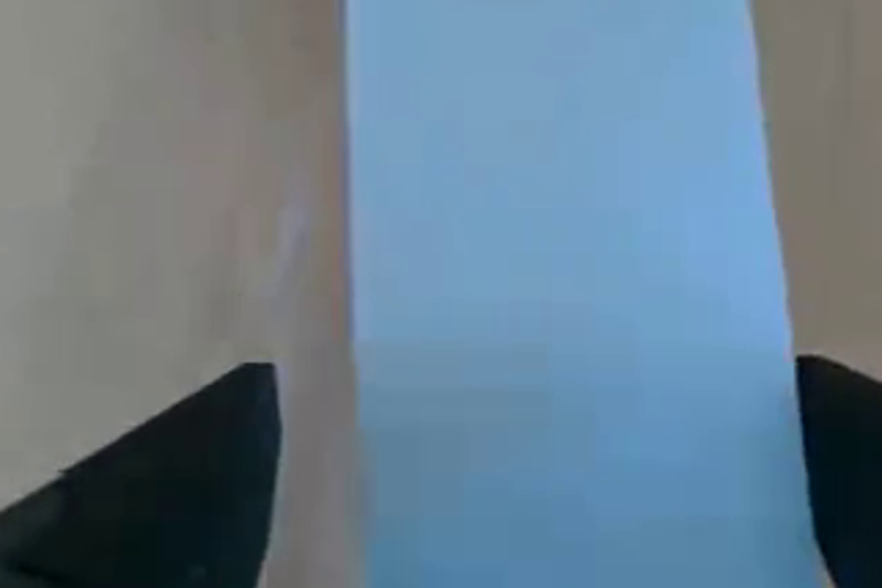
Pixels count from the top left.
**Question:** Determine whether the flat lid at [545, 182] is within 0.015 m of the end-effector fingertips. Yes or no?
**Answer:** no

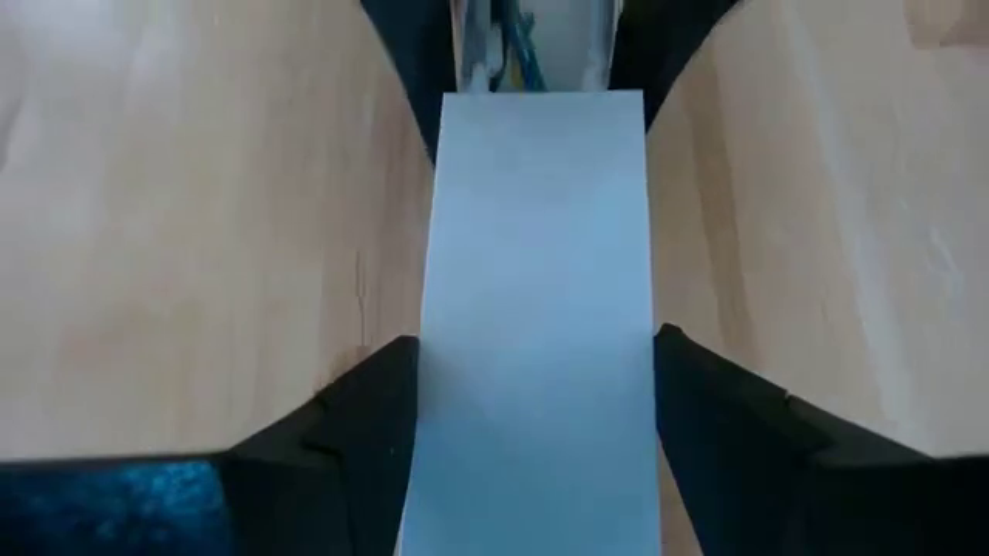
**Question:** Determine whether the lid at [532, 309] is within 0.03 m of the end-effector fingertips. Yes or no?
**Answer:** yes

